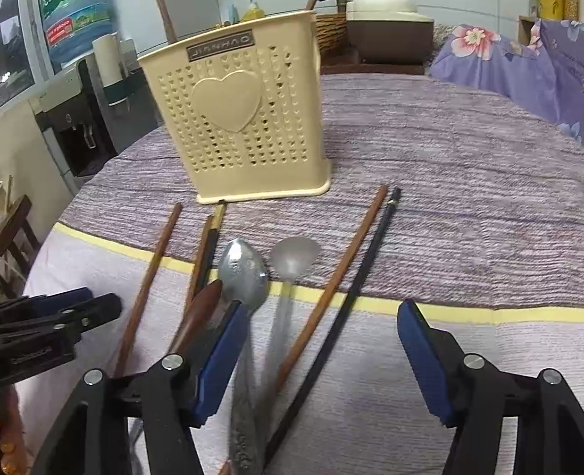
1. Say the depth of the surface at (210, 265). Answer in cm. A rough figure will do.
~22 centimeters
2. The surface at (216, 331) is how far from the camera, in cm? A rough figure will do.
~9 centimeters
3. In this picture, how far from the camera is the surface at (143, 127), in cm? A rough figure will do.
~94 centimeters
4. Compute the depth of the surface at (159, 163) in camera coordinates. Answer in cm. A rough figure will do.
~38 centimeters
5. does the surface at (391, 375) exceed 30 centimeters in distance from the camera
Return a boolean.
false
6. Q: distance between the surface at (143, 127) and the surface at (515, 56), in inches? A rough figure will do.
~48 inches
